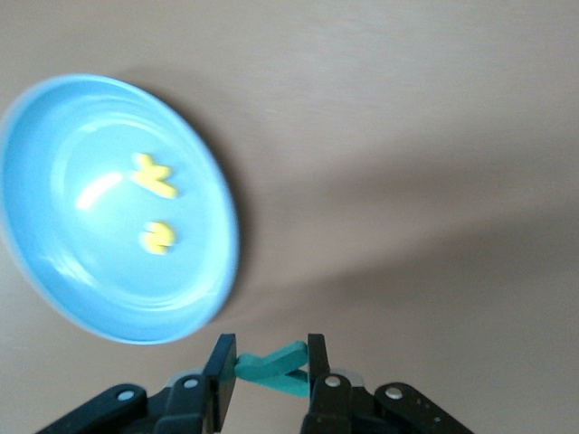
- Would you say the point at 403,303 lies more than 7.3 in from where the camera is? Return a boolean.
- True
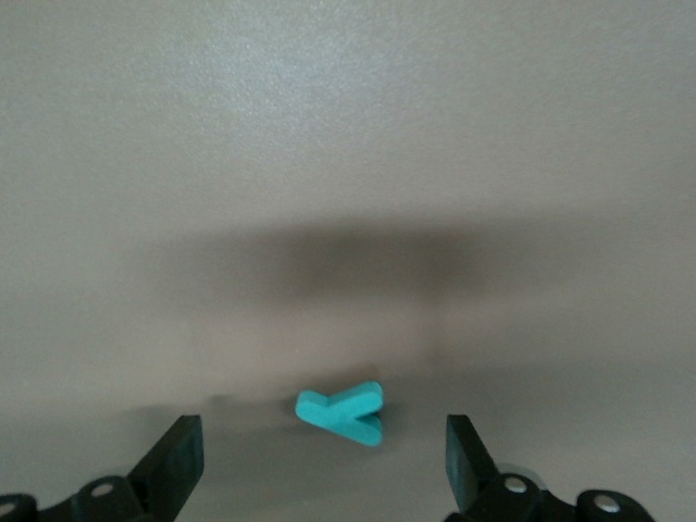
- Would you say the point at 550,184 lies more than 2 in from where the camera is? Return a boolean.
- True
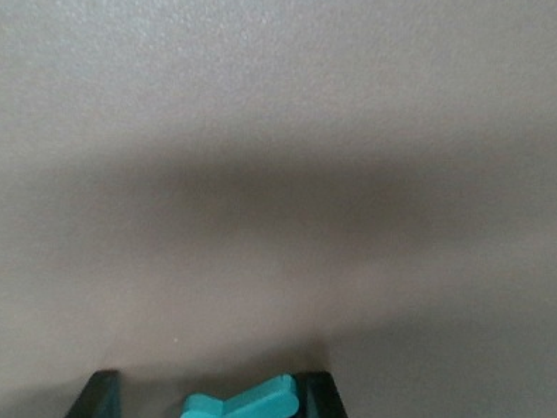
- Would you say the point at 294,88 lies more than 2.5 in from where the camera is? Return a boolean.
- True
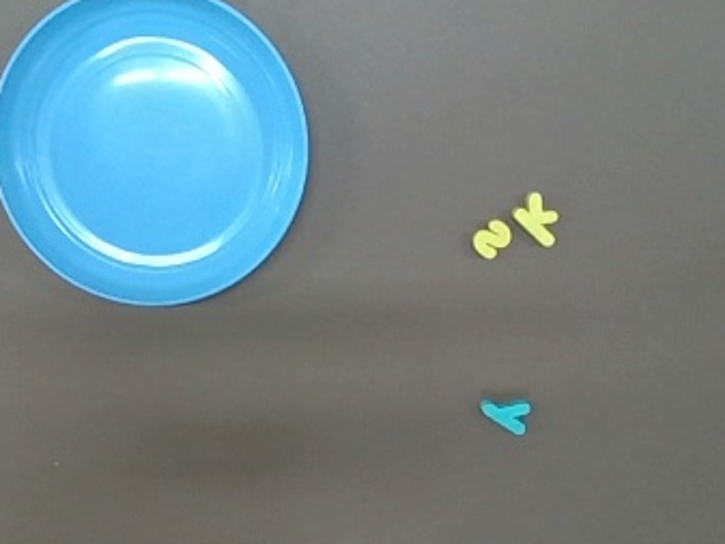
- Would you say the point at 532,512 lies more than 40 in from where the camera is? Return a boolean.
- False
